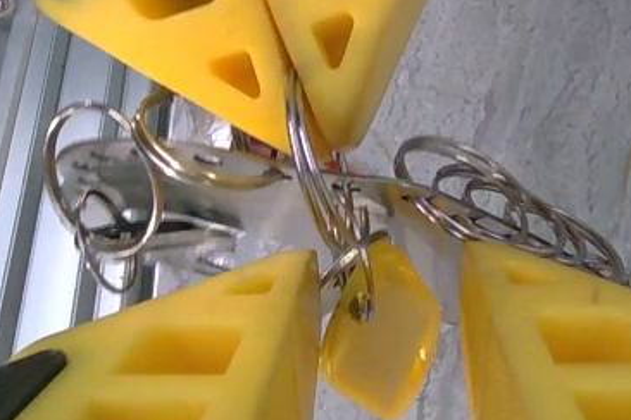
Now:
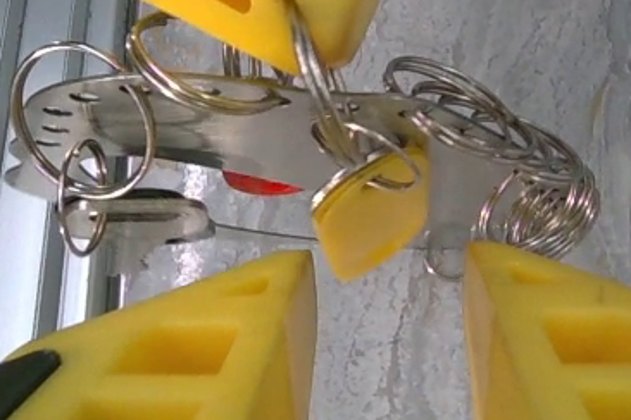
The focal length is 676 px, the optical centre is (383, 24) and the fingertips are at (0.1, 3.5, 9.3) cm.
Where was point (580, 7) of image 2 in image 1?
[614, 60]
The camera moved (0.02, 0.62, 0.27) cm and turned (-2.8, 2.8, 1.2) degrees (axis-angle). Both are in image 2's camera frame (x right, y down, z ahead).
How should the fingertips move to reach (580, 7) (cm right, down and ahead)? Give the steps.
In image 1: (614, 60)
Lens distortion: small
Corrected for the turn = (614, 60) rotated by (2.8, -2.8, -1.2) degrees = (578, 22)
Shift in y = 22 - 7 = 15 px
Pixels from centre = 22 - 24 = -2 px
Depth = (focal length * move down - pixels from centre * move ahead) / shift = (676 * 0.62 - (-2) * 0.27) / 15 = (419.12 - (-0.54)) / 15 = 419.66 / 15 = 28.0 cm
Right of the camera = (x - centre x) * depth / focal length = (580 - 383) * 28.0 / 676 = 8.2 cm
Down from the camera = (y - centre y) * depth / focal length = (7 - 24) * 28.0 / 676 = -0.7 cm
Offset = (right, down, depth) - fingertips = (8.2, -0.7, 28.0) - (0.1, 3.5, 9.3) = (8.1, -4.2, 18.7) cm
Would the fingertips close on that exact spot? no
